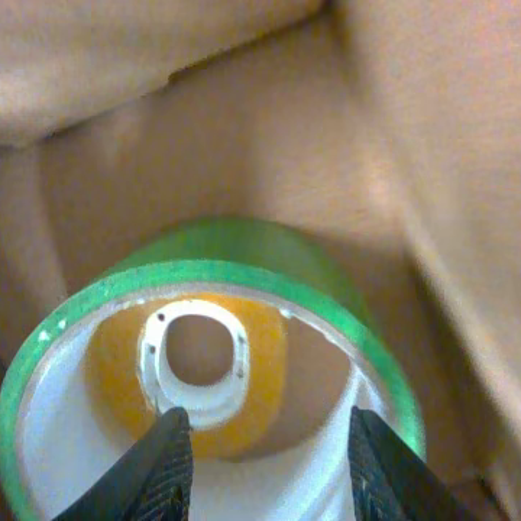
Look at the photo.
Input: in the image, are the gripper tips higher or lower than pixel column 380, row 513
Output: higher
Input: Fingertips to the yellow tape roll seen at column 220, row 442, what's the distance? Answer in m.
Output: 0.056 m
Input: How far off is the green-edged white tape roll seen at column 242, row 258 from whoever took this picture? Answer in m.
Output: 0.093 m
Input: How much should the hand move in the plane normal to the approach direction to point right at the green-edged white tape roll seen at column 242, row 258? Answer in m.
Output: 0.006 m to the left / 0.033 m up
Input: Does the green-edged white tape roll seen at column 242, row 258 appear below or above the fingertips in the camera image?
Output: above
